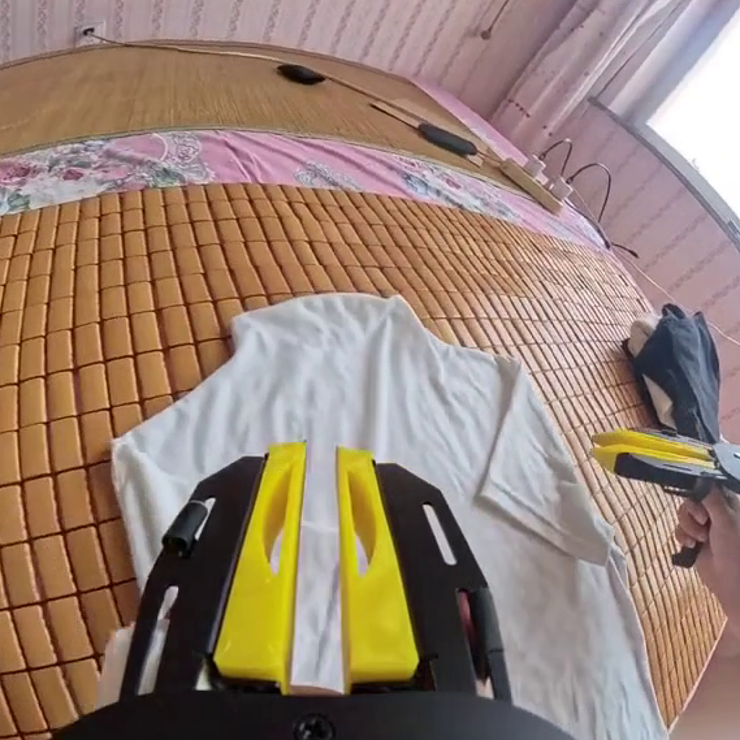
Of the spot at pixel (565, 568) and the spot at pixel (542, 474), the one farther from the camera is the spot at pixel (542, 474).
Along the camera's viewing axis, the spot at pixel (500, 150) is 105 cm out.
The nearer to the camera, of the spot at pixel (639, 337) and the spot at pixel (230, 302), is the spot at pixel (230, 302).
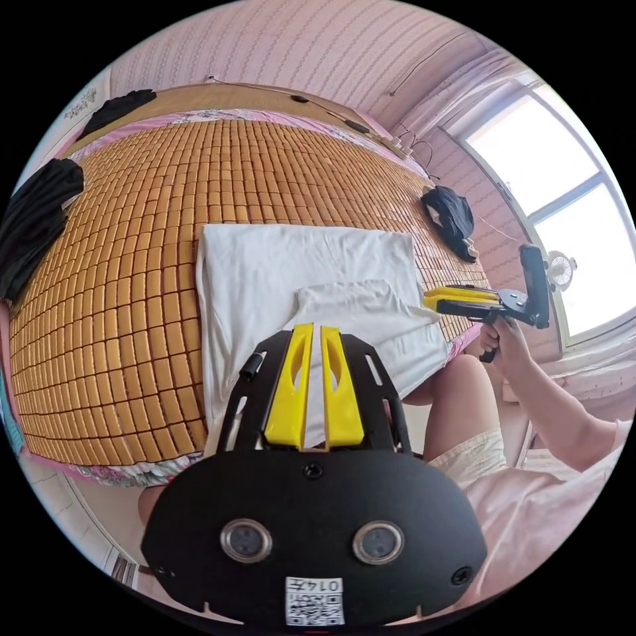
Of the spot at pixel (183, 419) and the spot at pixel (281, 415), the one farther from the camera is the spot at pixel (183, 419).
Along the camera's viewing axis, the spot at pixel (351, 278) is 32 cm out.
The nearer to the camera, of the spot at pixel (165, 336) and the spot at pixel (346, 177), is the spot at pixel (165, 336).
